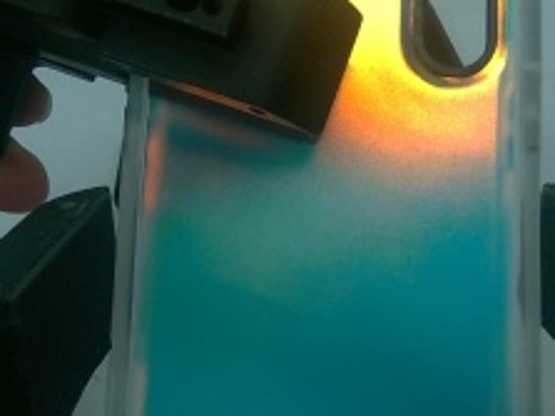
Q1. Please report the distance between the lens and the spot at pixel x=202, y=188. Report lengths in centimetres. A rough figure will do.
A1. 9 centimetres

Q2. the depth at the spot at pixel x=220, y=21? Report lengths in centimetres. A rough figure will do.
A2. 8 centimetres

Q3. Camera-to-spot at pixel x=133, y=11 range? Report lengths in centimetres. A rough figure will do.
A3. 8 centimetres

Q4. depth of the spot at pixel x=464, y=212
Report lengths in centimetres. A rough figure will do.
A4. 8 centimetres

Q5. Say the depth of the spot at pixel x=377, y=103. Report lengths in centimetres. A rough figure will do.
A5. 9 centimetres

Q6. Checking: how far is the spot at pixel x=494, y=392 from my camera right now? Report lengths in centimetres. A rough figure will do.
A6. 8 centimetres

